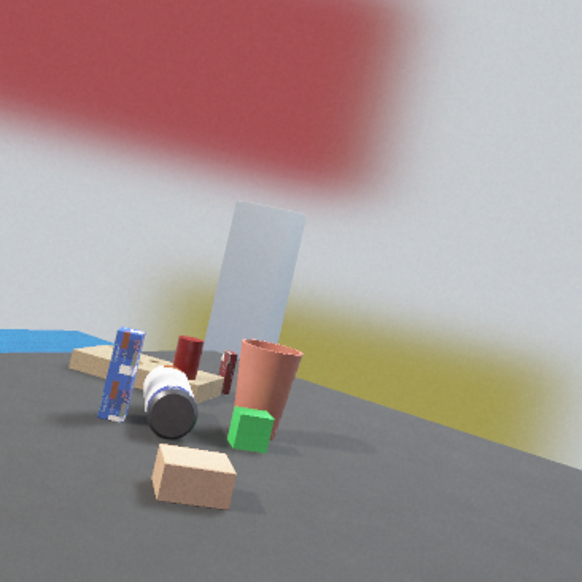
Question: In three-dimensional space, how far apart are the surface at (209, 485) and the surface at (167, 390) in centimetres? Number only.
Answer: 19

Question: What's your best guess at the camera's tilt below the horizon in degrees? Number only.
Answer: 3

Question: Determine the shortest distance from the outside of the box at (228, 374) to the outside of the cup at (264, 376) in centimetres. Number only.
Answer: 16

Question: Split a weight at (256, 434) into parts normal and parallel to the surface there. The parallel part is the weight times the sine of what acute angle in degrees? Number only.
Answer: 90

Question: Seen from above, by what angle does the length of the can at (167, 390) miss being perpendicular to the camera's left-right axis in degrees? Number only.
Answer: 13

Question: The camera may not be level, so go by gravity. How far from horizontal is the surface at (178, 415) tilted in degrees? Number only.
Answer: 90

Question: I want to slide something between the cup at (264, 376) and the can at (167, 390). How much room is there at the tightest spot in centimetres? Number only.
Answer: 5

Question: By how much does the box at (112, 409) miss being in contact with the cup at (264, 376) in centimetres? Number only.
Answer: 11

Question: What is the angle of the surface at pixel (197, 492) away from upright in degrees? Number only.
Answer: 0

